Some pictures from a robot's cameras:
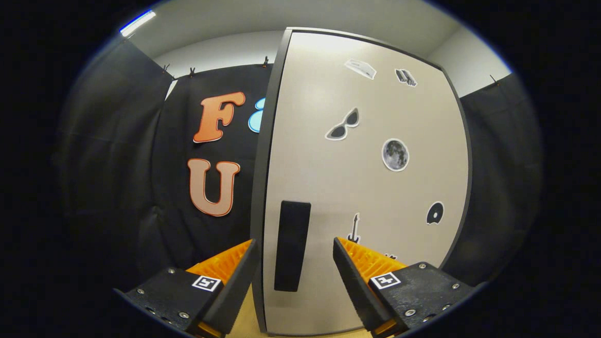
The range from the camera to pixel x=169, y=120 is one hundred twenty-two millimetres.
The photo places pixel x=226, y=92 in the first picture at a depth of one hundred thirty-one millimetres.
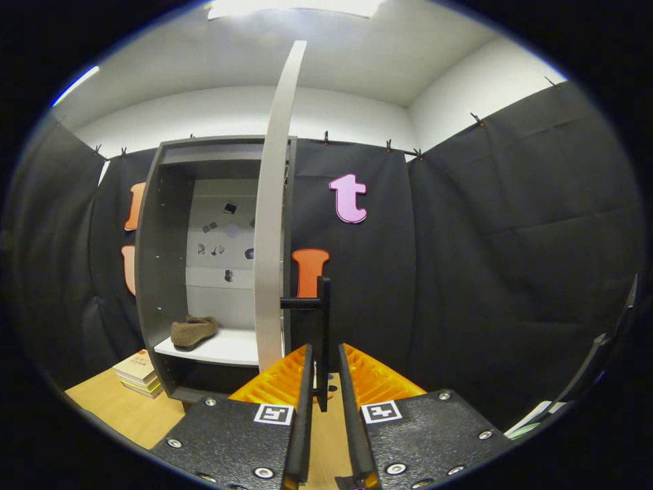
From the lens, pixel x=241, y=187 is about seven hundred forty-five millimetres away.
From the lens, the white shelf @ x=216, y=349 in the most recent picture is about four hundred sixty-one millimetres away.
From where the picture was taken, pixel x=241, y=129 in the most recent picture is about one thousand one hundred twenty millimetres away.
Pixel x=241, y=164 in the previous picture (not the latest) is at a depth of one hundred twenty-one millimetres.
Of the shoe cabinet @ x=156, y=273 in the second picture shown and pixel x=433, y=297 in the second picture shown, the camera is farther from pixel x=433, y=297 in the second picture shown.
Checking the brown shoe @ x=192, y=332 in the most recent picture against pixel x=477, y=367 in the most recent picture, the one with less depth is the brown shoe @ x=192, y=332 in the most recent picture.
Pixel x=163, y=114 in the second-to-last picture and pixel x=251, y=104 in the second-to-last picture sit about ninety-nine millimetres from each other.
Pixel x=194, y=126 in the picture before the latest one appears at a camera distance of one hundred twenty-four millimetres.
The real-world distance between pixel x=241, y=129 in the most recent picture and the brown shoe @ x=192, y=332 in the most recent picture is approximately one thousand two hundred seventy-five millimetres.
